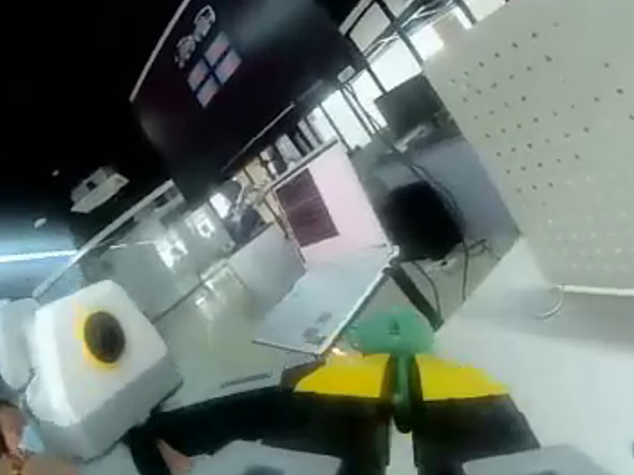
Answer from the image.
Query: What is the true 3D distance from the spot at pixel (488, 130) to the spot at pixel (615, 192) (cm)? No need to be exact.
Result: 16 centimetres
Query: Between the spot at pixel (322, 448) and the spot at pixel (461, 214), which is further from where the shot was taken?
Result: the spot at pixel (461, 214)
Query: How far does the camera sit from the spot at pixel (488, 130) (cm)? No need to be exact.
Result: 39 centimetres
Query: Looking at this photo, what's the depth of the spot at pixel (615, 192) (cm)? No need to be exact.
Result: 29 centimetres
Query: Please determine whether the spot at pixel (367, 73) is closer to the camera than the spot at pixel (439, 320). Write 1 for yes and 0 for no.
Result: 0
Query: Let me know the depth of the spot at pixel (181, 85). I need it in cm. No need to be exact.
Result: 75 centimetres
